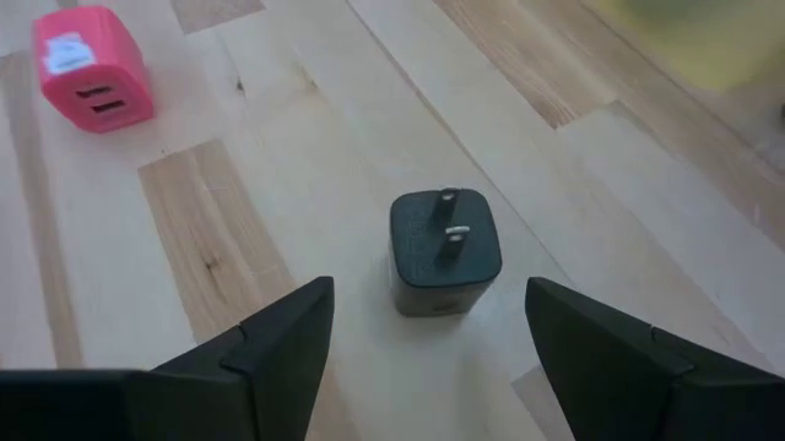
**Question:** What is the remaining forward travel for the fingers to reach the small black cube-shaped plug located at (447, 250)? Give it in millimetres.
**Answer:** 8

